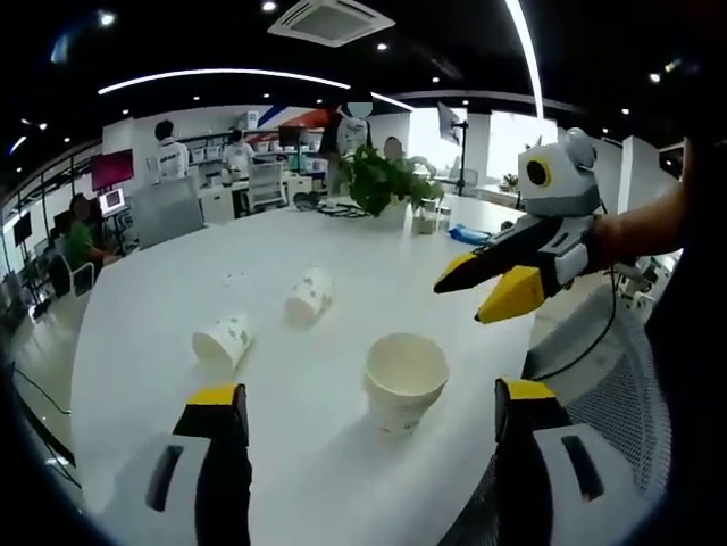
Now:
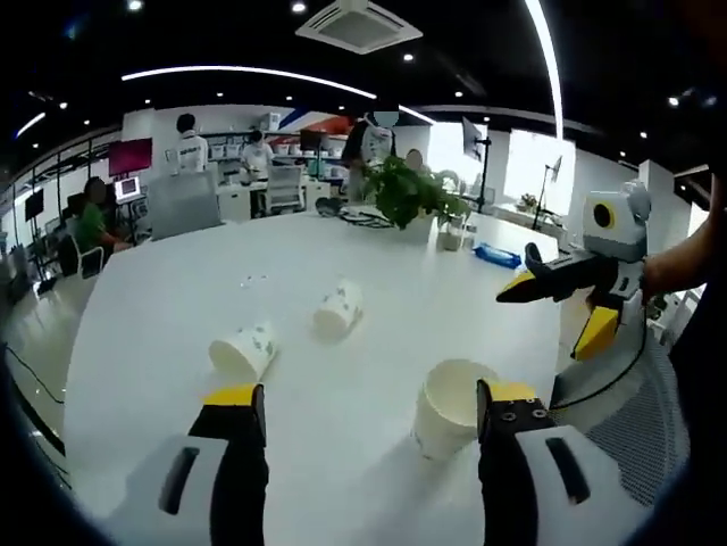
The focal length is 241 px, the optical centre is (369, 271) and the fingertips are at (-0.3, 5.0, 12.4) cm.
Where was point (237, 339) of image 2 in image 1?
[215, 330]
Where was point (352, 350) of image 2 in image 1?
[322, 335]
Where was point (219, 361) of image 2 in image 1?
[202, 353]
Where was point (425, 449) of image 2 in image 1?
[382, 423]
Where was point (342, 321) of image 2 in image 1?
[310, 308]
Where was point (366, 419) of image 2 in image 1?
[331, 397]
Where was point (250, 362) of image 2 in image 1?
[226, 350]
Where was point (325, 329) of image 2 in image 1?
[296, 316]
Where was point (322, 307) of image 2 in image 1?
[291, 296]
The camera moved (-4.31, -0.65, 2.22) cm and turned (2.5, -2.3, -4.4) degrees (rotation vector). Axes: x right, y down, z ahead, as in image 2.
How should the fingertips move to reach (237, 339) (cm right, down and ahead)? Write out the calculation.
Match in image 1: (215, 330)
Lens distortion: too large to triangulate
Estimated depth ≈ 23.9 cm
Right of the camera ≈ -15.1 cm
Down from the camera ≈ 7.7 cm
From the fingertips = (right, down, depth) − fingertips = (-15.1, 7.7, 23.9) − (-0.3, 5.0, 12.4) = (-14.8, 2.7, 11.5) cm
Would closing now pinch that exact spot? no
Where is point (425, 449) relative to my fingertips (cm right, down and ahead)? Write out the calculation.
Match in image 1: (382, 423)
Lens distortion: too large to triangulate
Estimated depth ≈ 17.6 cm
Right of the camera ≈ 5.3 cm
Down from the camera ≈ 16.7 cm
From the fingertips = (right, down, depth) − fingertips = (5.3, 16.7, 17.6) − (-0.3, 5.0, 12.4) = (5.6, 11.7, 5.2) cm
Would closing now pinch that exact spot? no
